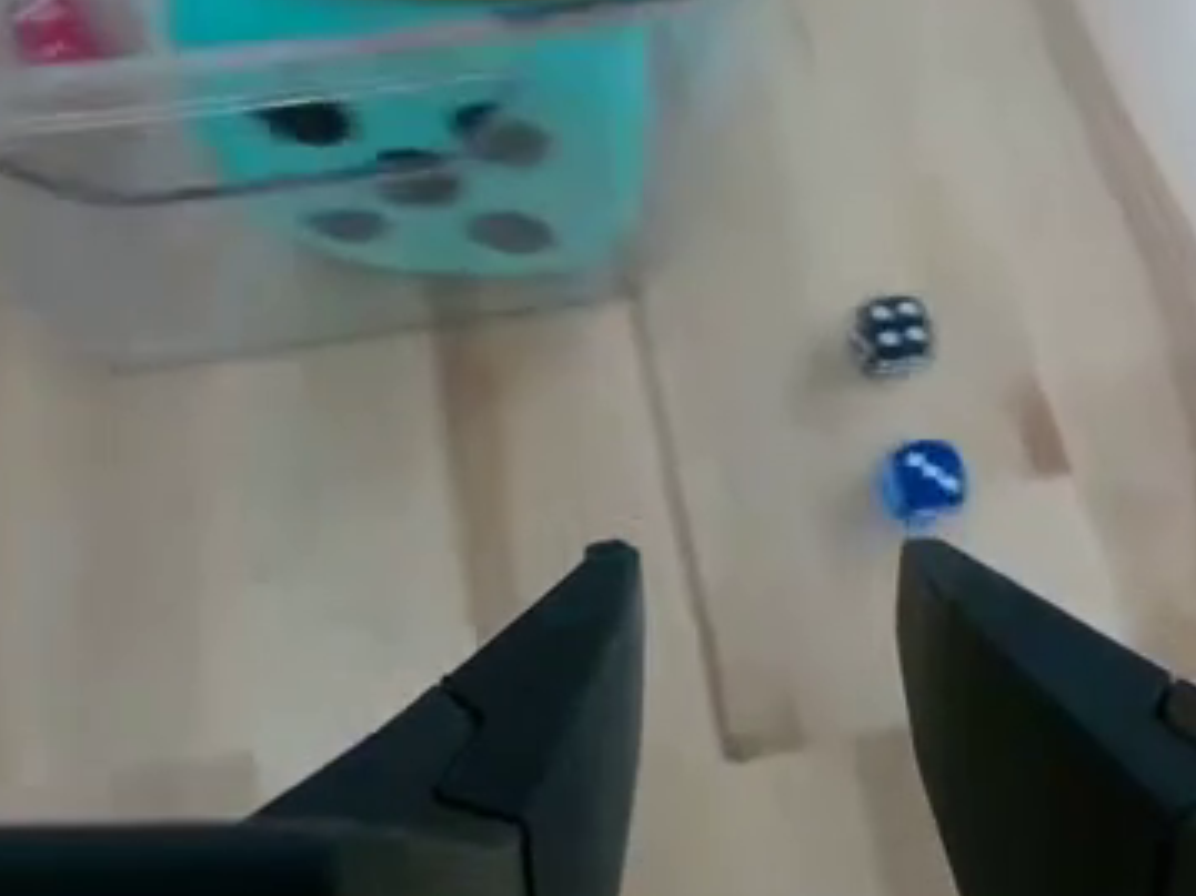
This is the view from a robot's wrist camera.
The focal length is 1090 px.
Suppose a haze effect is added that grows stronger toward the top of the picture; which of the small blue die seen at (921, 487) or the small black die seen at (891, 328) looks hazier?
Answer:
the small black die
Would a person facing the camera need to reach to their right to get the small blue die seen at (921, 487)?
Answer:
no
Which of the small black die seen at (891, 328) or the small blue die seen at (921, 487) has the larger y coordinate if y increases downward in the image?
Answer:
the small blue die
